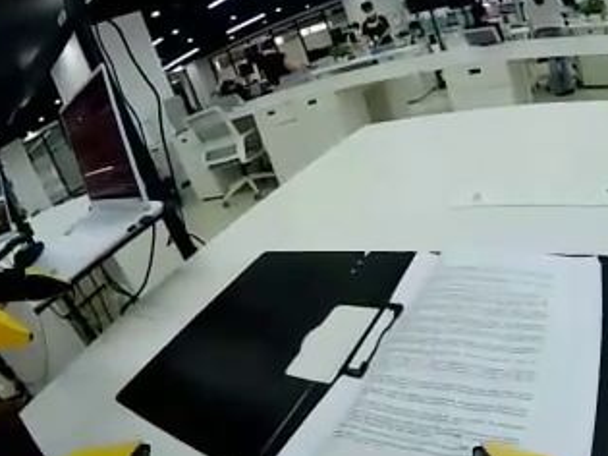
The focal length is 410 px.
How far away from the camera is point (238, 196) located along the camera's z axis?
12.015 feet

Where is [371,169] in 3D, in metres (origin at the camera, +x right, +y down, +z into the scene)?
(0.141, -0.125, 0.842)

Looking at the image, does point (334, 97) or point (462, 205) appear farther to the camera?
point (334, 97)

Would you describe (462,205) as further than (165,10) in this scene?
No

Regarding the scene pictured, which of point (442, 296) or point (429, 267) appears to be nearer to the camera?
point (442, 296)

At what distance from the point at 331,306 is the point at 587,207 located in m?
0.357

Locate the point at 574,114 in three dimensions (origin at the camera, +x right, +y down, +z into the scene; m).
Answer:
(0.621, -0.281, 0.773)

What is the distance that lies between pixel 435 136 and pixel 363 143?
206 millimetres

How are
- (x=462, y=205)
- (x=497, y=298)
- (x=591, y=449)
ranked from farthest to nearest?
(x=462, y=205) → (x=497, y=298) → (x=591, y=449)

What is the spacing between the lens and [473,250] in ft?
1.431

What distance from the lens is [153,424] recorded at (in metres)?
0.362

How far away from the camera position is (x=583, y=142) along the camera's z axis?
0.620 m

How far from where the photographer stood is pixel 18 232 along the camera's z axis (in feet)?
3.872

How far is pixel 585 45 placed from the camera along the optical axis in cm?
195.1

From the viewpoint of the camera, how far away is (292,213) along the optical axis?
0.761 meters

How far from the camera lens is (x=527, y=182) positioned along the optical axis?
0.552 metres

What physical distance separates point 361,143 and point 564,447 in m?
0.945

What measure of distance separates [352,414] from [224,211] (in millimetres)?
3230

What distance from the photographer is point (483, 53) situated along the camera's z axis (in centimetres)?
237.7

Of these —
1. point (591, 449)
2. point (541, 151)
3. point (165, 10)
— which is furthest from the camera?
point (165, 10)

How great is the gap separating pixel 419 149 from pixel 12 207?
1.339 meters

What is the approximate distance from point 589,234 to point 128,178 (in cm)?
65.6

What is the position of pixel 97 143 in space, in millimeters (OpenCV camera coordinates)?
(-369, -160, 660)
